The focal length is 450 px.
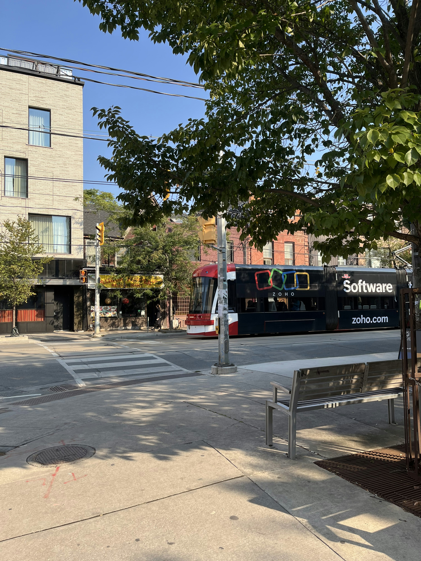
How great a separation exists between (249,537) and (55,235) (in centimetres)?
2692

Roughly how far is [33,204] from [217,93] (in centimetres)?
2078

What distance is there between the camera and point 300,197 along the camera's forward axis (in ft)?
23.0

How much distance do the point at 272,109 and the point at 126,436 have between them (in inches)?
230

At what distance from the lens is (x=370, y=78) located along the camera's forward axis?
7344 millimetres

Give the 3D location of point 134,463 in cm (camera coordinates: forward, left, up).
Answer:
(485, 82, -198)

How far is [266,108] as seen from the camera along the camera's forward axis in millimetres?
8461

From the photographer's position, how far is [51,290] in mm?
29031

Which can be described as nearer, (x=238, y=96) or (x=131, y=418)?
(x=131, y=418)

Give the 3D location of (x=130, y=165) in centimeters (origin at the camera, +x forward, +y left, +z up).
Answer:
(748, 134, 193)

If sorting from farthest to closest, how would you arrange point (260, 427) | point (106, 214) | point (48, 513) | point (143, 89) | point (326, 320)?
point (106, 214)
point (326, 320)
point (143, 89)
point (260, 427)
point (48, 513)

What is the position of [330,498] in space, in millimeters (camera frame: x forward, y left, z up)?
(3943, -1058, -1919)

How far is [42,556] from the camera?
3119 millimetres

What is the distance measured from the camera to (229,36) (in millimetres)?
5297

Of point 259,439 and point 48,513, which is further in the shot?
point 259,439

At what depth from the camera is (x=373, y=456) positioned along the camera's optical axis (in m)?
4.94

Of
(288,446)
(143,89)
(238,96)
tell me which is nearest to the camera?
(288,446)

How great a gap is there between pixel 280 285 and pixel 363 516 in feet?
63.5

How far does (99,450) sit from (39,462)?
67cm

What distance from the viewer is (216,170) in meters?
7.34

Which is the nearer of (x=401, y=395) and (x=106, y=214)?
(x=401, y=395)

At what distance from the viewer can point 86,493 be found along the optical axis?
13.5 ft

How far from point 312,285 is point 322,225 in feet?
62.2
